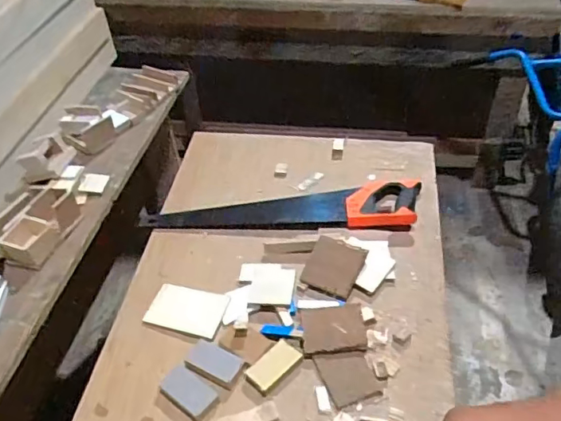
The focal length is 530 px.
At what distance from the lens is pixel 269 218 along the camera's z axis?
0.981m

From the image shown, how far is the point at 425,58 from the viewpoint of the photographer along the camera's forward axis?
177.1cm

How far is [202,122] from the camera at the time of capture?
2234 mm

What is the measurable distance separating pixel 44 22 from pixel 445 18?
1.201 meters

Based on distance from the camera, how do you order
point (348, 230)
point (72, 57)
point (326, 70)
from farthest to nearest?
point (326, 70) → point (72, 57) → point (348, 230)

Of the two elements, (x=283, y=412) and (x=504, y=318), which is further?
(x=504, y=318)

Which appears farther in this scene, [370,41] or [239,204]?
[370,41]

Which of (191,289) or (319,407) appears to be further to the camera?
(191,289)

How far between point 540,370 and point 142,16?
5.983ft

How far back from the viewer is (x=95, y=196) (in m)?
1.030

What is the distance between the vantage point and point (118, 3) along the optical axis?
200.8 cm

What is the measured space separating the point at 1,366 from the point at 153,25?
156.7 centimetres

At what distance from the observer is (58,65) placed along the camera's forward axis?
146.9 cm

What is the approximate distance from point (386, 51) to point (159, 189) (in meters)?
0.923

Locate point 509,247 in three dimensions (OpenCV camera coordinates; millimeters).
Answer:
(826, 134, 1894)

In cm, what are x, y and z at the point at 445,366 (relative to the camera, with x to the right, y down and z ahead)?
(23.9, 22.6, 76.1)

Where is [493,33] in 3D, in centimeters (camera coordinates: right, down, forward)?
(69.1, -57.5, 170.5)

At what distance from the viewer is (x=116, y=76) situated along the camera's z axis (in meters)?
1.396

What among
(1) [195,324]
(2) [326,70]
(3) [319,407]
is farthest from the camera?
(2) [326,70]

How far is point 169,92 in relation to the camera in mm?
1274

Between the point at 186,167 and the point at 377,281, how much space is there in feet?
1.530

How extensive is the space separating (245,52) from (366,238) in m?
1.231

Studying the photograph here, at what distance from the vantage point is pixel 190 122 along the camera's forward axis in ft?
7.224
